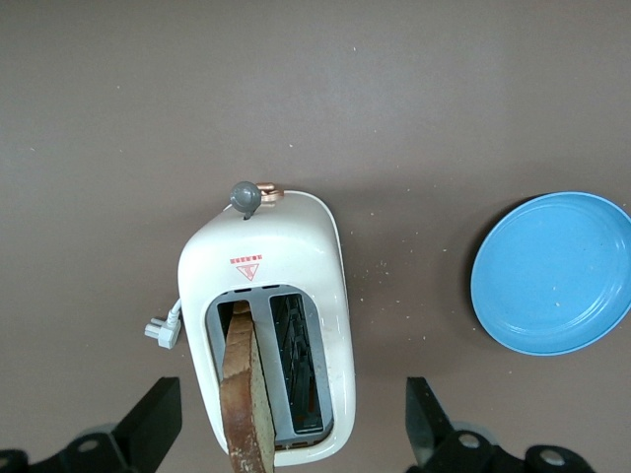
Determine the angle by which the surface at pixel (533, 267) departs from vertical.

89 deg

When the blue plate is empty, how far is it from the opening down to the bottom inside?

0.6 inches

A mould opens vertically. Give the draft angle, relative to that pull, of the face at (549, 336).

66 deg

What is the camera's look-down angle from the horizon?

77 deg

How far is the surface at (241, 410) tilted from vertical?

54 deg

